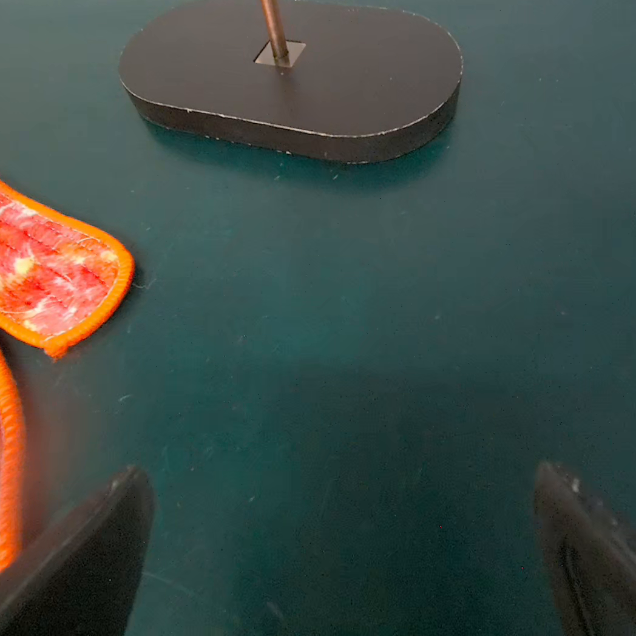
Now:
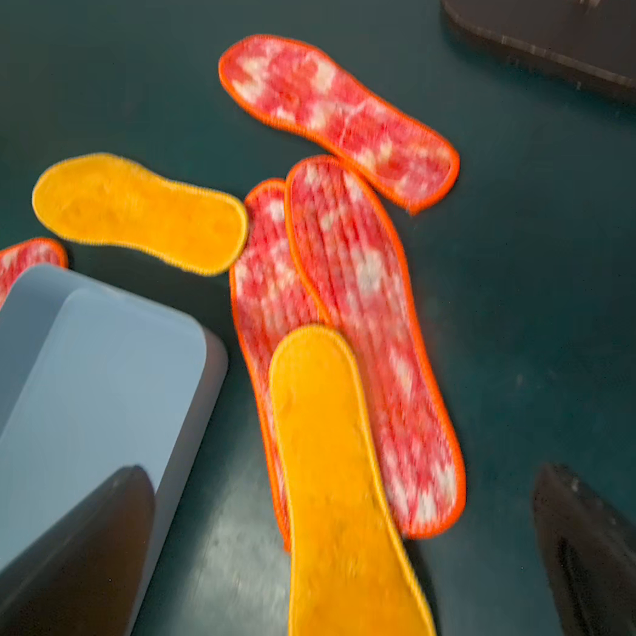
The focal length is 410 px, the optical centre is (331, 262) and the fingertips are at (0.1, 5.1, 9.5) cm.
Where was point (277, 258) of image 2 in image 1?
out of view
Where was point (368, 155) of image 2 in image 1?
out of view
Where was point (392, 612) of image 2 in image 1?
out of view
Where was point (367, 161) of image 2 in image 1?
out of view
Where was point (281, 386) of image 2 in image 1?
out of view
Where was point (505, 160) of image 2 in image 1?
[203, 253]
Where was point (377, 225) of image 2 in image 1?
out of view
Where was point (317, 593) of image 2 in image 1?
out of view
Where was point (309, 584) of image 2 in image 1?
out of view
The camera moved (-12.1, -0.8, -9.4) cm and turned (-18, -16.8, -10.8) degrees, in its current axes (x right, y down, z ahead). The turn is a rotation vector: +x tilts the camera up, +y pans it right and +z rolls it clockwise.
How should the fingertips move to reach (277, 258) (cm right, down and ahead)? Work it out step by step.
In image 1: out of view, so can't triangulate
Depth by eye ≈ 30.4 cm
Right of the camera = (x − centre x) × depth / focal length = (277 − 331) × 30.4 / 410 = -4.0 cm
Down from the camera = (y − centre y) × depth / focal length = (258 − 262) × 30.4 / 410 = -0.3 cm
Offset = (right, down, depth) − fingertips = (-4.0, -0.3, 30.4) − (0.1, 5.1, 9.5) = (-4.1, -5.4, 20.9) cm
Between the fingers? no
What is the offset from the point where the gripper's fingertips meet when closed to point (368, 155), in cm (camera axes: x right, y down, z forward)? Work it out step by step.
In image 1: out of view, so can't triangulate
Depth by eye ≈ 31.7 cm
Right of the camera ≈ 2.8 cm
Down from the camera ≈ -7.7 cm
Offset = (right, down, depth) − fingertips = (2.8, -7.7, 31.7) − (0.1, 5.1, 9.5) = (2.7, -12.8, 22.2) cm
Between the fingers? no
